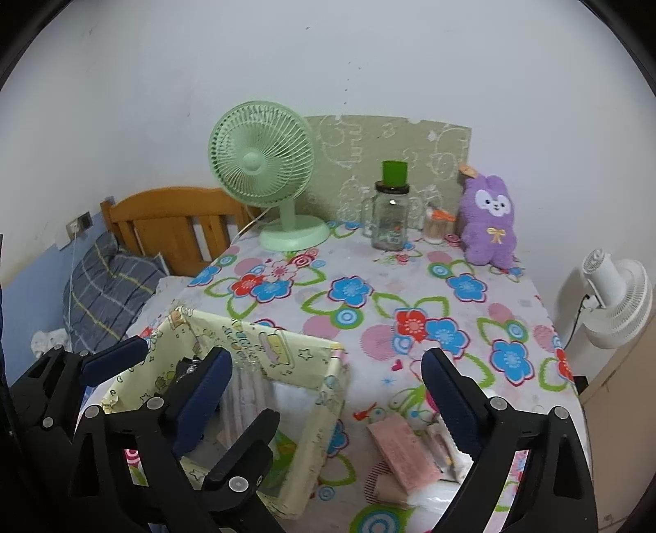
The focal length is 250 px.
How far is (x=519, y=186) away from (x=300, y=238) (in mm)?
578

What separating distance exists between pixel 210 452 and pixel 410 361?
0.873ft

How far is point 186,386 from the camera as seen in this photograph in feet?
0.26

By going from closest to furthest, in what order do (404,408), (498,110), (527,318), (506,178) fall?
(404,408), (527,318), (498,110), (506,178)

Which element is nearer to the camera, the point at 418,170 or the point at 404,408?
the point at 404,408

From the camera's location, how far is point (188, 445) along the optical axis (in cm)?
6.7

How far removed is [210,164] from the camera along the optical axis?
43.8 centimetres

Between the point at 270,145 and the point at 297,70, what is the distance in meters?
0.30

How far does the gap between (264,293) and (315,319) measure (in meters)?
0.11

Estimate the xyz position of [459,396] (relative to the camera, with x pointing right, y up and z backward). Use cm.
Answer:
(4.9, -4.2, -7.6)

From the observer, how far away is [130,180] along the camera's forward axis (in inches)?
30.72

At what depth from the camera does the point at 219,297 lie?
1.426 feet

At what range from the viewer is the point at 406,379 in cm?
28.3

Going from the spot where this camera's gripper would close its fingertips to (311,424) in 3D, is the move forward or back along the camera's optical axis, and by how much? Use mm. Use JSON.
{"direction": "forward", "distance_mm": 27}

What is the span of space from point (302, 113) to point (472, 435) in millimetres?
673

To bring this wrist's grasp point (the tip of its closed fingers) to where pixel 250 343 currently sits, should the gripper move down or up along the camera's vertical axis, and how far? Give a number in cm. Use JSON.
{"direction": "down", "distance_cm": 2.7}

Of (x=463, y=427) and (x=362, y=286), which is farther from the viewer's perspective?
(x=362, y=286)

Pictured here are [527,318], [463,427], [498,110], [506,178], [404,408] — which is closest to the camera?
[463,427]

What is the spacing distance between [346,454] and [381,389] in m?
0.09

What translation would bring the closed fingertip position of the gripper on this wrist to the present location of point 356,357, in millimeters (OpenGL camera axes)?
(39, -63, -188)

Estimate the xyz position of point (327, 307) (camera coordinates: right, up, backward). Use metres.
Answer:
(0.002, -0.042, -0.400)

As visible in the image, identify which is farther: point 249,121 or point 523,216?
point 523,216

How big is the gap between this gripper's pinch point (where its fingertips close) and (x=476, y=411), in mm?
81

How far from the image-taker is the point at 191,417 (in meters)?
0.07

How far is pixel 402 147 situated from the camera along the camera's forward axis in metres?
0.53

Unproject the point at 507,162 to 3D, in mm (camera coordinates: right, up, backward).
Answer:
(448, 291, -452)

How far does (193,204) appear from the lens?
2.400 feet
